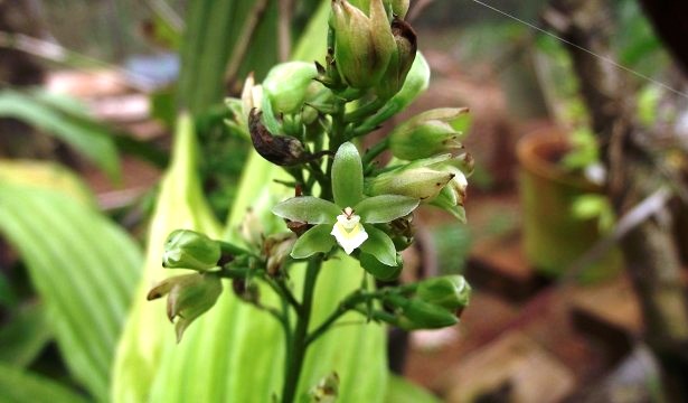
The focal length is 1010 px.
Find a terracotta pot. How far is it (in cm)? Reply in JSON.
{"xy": [556, 209], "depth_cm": 173.6}
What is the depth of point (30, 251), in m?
1.117
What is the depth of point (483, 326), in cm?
183.8
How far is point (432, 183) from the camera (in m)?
0.560
